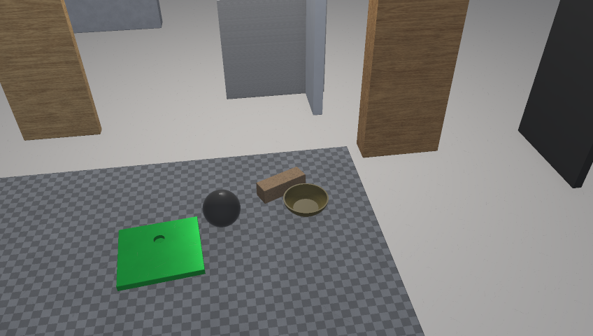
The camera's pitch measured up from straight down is 53 degrees.
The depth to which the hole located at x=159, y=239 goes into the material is 0.7 cm.
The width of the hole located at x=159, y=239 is 1.9 cm.
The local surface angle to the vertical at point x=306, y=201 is 88 degrees.
